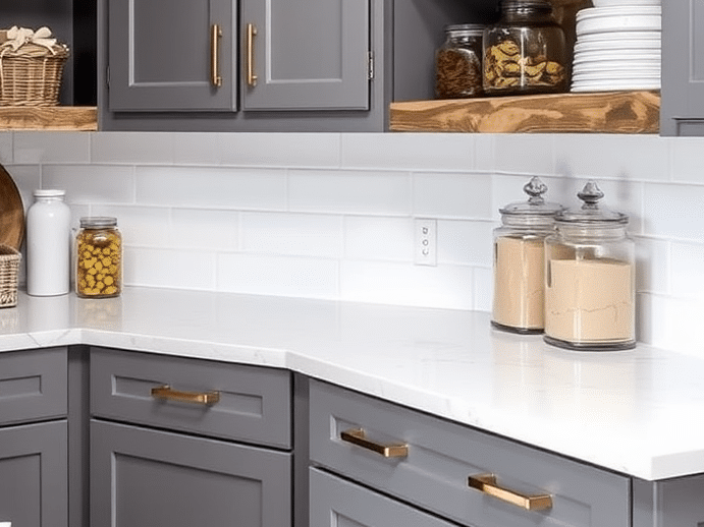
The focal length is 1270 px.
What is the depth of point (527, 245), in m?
2.566
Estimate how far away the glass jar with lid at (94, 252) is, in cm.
314.6
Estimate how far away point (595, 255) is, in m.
2.389
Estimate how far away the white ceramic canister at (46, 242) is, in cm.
316.2
